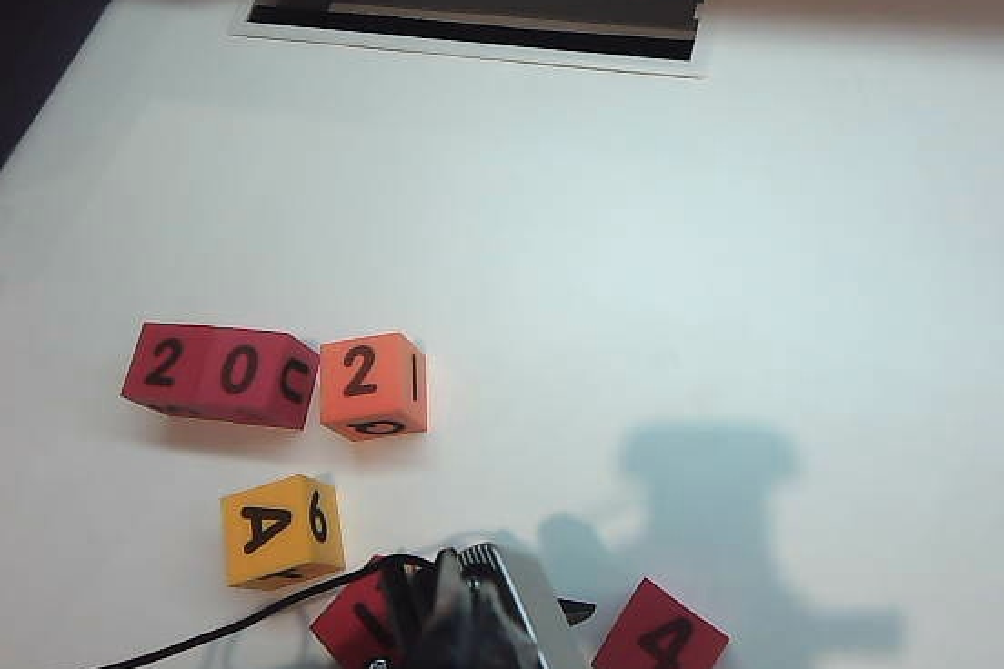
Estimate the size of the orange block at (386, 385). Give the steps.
Physical size ≈ 6.2 cm
Edge pixels: (323, 388), (425, 384)
Size in pixels = sqrt((425 - 323)^2 + (388 - 384)^2) = 102 px
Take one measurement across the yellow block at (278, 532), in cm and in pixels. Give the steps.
Physical size ≈ 6.4 cm
Edge pixels: (225, 540), (338, 524)
Size in pixels = sqrt((338 - 225)^2 + (540 - 524)^2) = 114 px
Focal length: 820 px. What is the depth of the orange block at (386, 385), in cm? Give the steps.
Depth = focal length * physical size / size in pixels = 820 * 6.2 / 102 = 49.8 cm
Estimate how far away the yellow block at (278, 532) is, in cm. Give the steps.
Depth = focal length * physical size / size in pixels = 820 * 6.4 / 114 = 46.0 cm
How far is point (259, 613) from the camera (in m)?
0.50
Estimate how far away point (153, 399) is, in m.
0.52
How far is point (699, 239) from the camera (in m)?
0.55
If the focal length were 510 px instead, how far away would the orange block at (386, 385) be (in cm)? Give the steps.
Depth = focal length * physical size / size in pixels = 510 * 6.2 / 102 = 31.0 cm
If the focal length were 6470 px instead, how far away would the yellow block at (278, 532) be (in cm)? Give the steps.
Depth = focal length * physical size / size in pixels = 6470 * 6.4 / 114 = 363.2 cm
